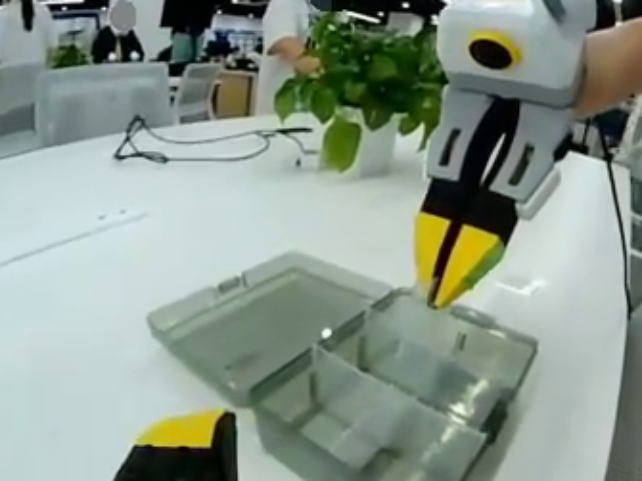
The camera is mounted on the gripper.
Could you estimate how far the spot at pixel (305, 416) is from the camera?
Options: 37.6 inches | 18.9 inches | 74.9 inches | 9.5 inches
9.5 inches
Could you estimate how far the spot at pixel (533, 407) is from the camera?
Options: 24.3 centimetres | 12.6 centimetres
24.3 centimetres
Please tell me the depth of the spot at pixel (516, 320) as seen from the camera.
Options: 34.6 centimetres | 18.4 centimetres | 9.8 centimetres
34.6 centimetres
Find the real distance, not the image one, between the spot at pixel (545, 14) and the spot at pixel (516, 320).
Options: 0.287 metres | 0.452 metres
0.287 metres
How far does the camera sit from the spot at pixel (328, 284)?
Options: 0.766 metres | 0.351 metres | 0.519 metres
0.351 metres
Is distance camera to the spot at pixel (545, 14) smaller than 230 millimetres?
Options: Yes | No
Yes
